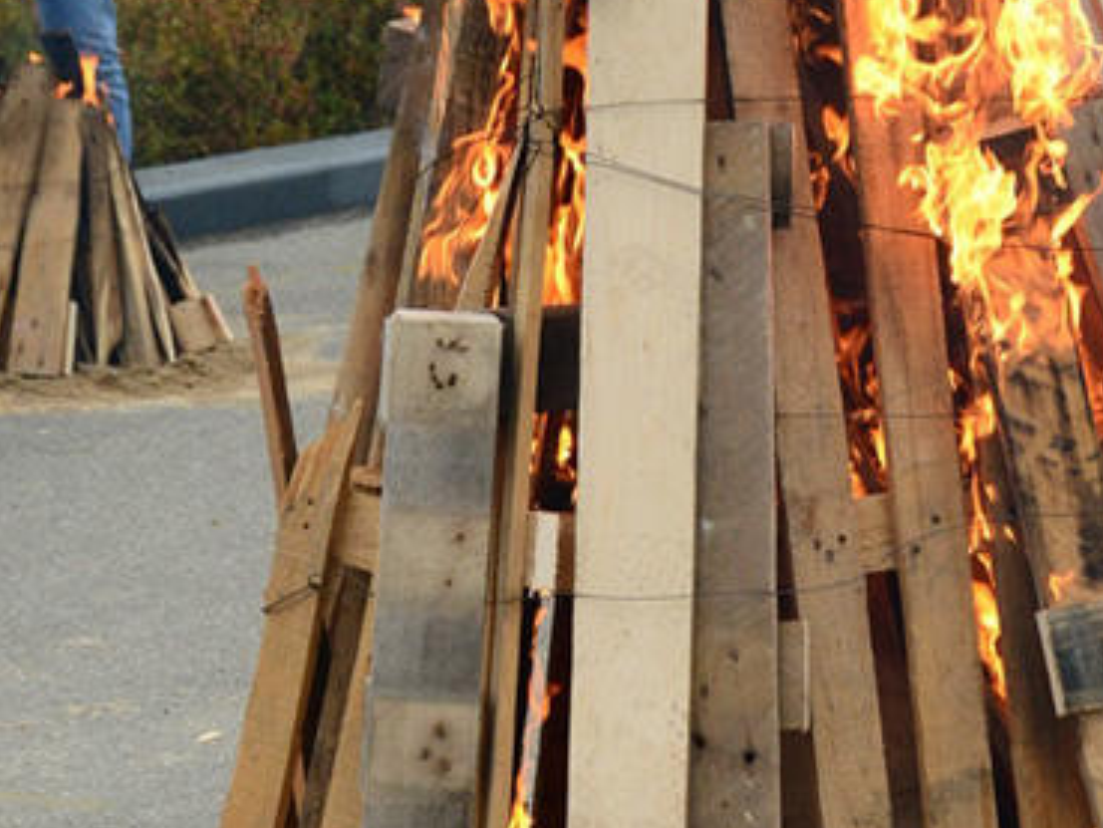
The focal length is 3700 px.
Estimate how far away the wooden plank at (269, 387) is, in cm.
456.6
